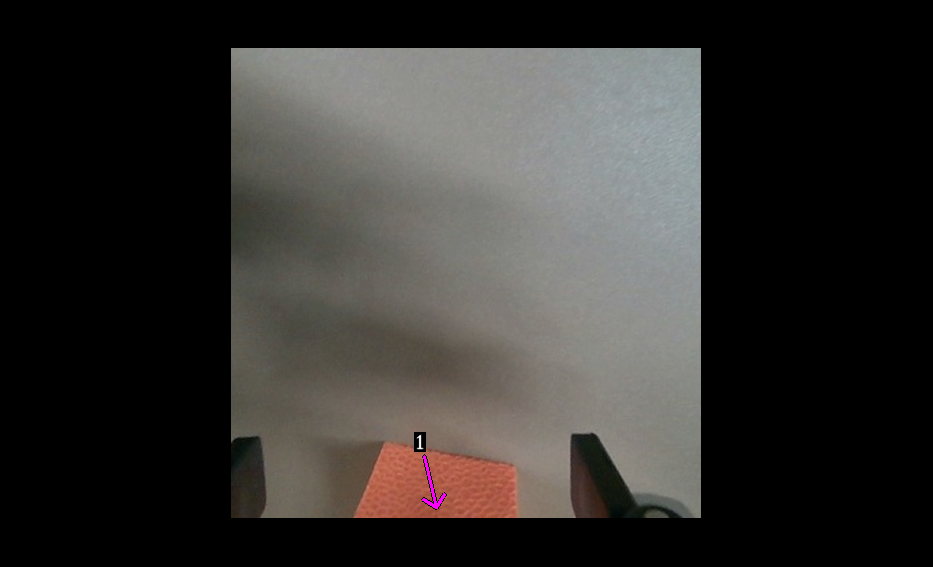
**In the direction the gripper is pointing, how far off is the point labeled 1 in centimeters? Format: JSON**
{"value_cm": 2.5}

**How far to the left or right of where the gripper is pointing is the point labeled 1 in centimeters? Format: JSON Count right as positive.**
{"right_cm": 0.5}

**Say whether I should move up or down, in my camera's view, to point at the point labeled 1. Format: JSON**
{"value": "down"}

